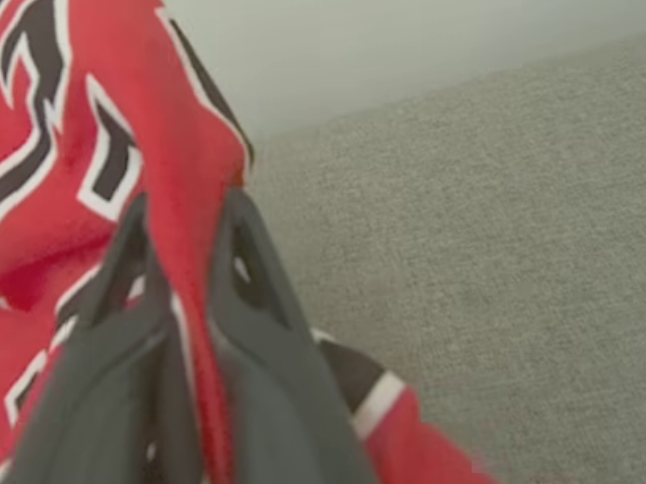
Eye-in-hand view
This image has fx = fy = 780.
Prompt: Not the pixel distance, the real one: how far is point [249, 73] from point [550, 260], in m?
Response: ~0.222 m

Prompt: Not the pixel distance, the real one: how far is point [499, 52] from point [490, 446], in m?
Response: ~0.268 m

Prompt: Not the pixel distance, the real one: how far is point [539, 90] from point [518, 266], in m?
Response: ~0.083 m

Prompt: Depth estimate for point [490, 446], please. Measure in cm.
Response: ~18.9 cm

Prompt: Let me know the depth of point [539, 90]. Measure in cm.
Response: ~27.8 cm

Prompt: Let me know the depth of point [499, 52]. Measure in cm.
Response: ~40.9 cm

